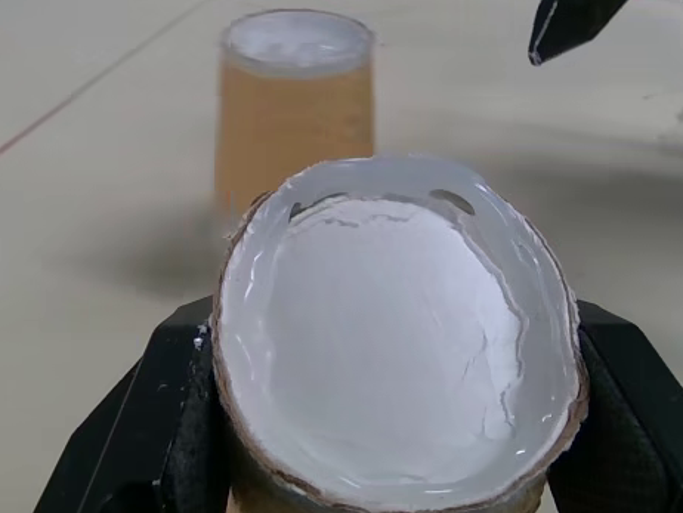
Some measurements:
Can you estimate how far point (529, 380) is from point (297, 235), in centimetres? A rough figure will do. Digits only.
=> 4
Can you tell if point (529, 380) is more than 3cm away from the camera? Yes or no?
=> yes
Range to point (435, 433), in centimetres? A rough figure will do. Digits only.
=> 7
